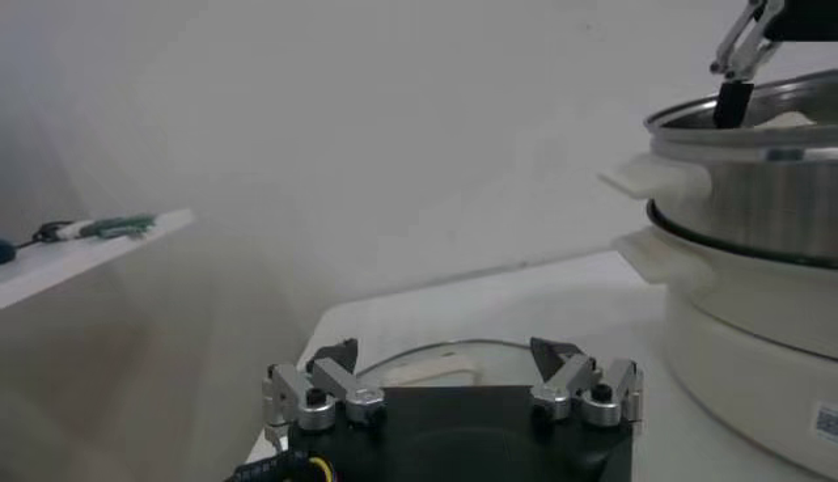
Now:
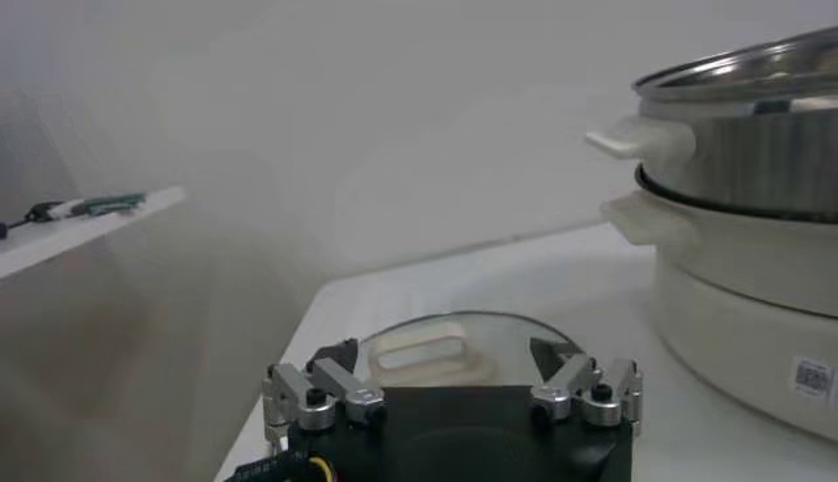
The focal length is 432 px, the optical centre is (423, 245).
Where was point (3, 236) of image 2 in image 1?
[10, 258]
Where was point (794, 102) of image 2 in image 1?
[807, 152]
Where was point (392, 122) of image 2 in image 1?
[400, 147]
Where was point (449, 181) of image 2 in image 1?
[456, 206]
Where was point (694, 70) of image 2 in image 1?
[706, 105]
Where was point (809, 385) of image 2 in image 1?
[830, 432]
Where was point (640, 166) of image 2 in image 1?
[652, 202]
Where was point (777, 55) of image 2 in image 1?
[786, 94]
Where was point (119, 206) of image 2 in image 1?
[129, 229]
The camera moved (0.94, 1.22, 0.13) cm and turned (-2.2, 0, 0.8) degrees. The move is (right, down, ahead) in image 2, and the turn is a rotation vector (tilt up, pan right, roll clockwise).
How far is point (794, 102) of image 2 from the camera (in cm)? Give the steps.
Same point in image 1: (807, 152)
Lens distortion: small
Corrected for the turn = (807, 152) rotated by (2.2, 0, -0.8) degrees = (809, 129)
Disparity in y = 129 - 102 = 27 px
Pixels from centre = 129 - 245 = -116 px
Depth = (focal length · move down - pixels from centre · move ahead) / disparity = (432 · 1.22 - (-116) · 0.13) / 27 = (527.04 - (-15.08)) / 27 = 542.12 / 27 = 20.1 cm
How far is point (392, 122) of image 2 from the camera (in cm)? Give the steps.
Same point in image 1: (400, 147)
Lens distortion: small
Corrected for the turn = (400, 147) rotated by (2.2, 0, -0.8) degrees = (398, 130)
Disparity in y = 130 - 122 = 8 px, too small to triangulate
Depth ≈ 61.9 cm
